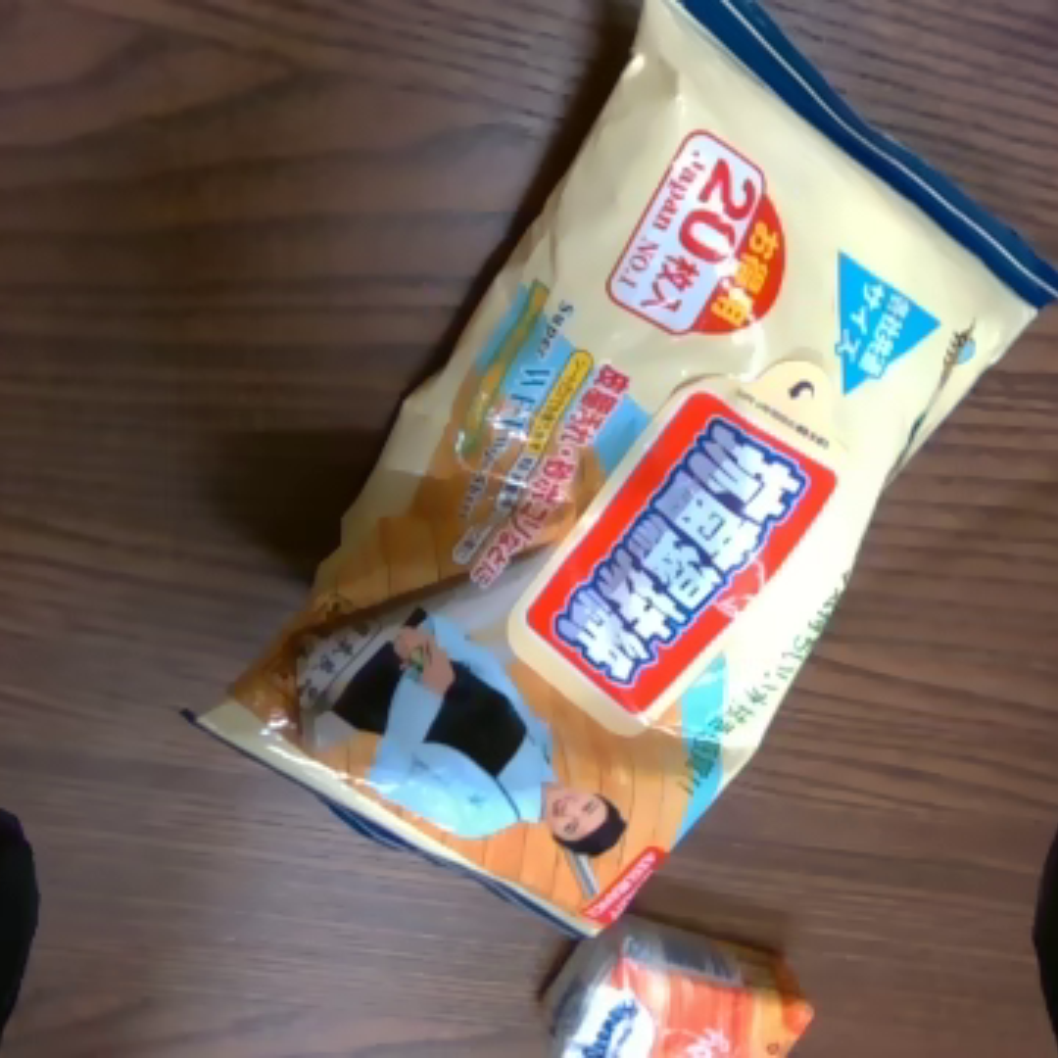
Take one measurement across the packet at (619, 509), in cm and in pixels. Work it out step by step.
True size ≈ 19.8 cm
Edge pixels: (398, 845), (870, 131)
Size in pixels = √((870 − 398)² + (845 − 131)²) = 856 px
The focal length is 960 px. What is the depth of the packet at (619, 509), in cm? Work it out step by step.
Depth = focal length × true size / size in pixels = 960 × 19.8 / 856 = 22.2 cm
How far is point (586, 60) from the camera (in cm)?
22.4
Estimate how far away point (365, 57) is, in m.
0.219
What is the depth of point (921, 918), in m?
0.331
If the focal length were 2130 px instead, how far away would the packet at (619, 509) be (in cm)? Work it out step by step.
Depth = focal length × true size / size in pixels = 2130 × 19.8 / 856 = 49.3 cm
